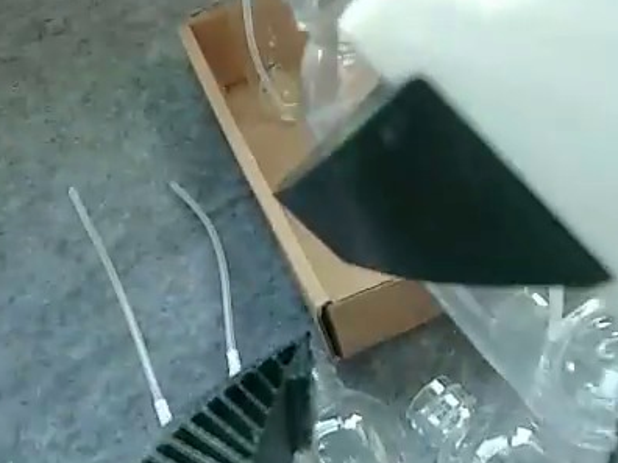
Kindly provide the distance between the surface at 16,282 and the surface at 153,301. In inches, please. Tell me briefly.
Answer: The distance from the surface at 16,282 to the surface at 153,301 is 2.3 inches.
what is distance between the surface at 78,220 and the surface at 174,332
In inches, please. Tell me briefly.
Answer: Between the surface at 78,220 and the surface at 174,332, the distance is 2.8 inches.
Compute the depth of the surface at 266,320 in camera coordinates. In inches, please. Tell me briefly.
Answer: In camera coordinates, the surface at 266,320 has a depth of 10.0 inches.
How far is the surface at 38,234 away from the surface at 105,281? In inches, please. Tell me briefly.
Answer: The distance separating the surface at 38,234 and the surface at 105,281 is roughly 1.6 inches.
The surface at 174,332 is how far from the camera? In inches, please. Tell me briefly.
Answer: Measured from the camera, the surface at 174,332 is 10.1 inches away.
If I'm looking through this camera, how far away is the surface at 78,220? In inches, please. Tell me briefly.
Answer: The surface at 78,220 lies at roughly 11.6 inches from the camera.
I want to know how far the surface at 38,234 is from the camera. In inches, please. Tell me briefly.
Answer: The range from the camera to the surface at 38,234 is 11.6 inches.
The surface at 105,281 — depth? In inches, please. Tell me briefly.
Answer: The surface at 105,281 sits 10.8 inches from the camera.
